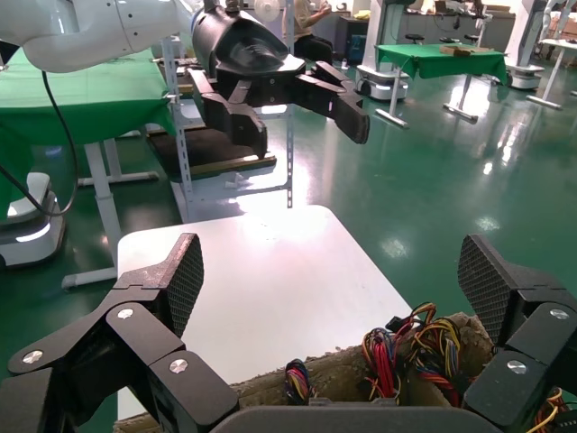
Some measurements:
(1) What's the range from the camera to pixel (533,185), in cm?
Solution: about 256.3 cm
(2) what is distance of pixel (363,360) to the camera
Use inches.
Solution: about 15.3 in
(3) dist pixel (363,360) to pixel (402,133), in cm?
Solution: about 314.5 cm
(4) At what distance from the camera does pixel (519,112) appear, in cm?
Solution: about 380.2 cm
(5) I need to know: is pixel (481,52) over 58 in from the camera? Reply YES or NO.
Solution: YES
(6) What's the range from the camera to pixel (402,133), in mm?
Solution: about 3287 mm
